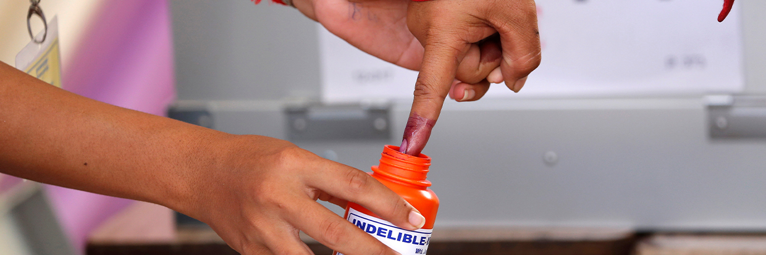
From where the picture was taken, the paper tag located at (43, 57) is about 49.4 cm away.
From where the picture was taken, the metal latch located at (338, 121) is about 70.2 cm away.
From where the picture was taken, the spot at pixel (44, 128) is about 35.8 cm away.
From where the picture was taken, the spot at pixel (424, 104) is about 39.6 cm away.
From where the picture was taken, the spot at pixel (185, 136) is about 36.3 cm away.
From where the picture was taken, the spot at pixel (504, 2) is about 41.6 cm away.
